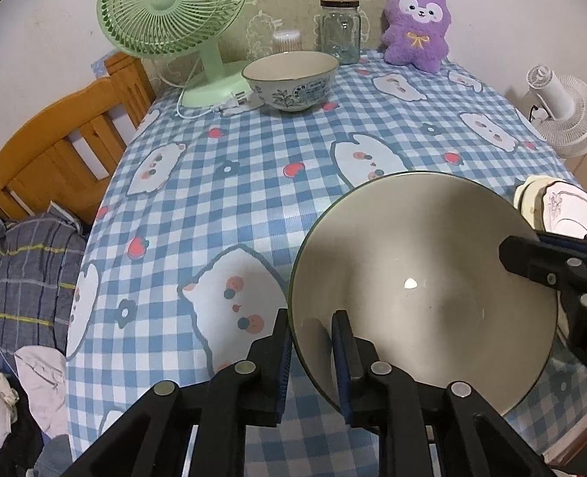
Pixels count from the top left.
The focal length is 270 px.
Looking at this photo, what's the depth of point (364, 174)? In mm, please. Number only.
257

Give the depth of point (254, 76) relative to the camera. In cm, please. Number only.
30.8

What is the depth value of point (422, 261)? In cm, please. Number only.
14.2

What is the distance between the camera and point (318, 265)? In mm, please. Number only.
123

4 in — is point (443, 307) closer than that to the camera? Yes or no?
no

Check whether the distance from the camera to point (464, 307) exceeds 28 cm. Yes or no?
no

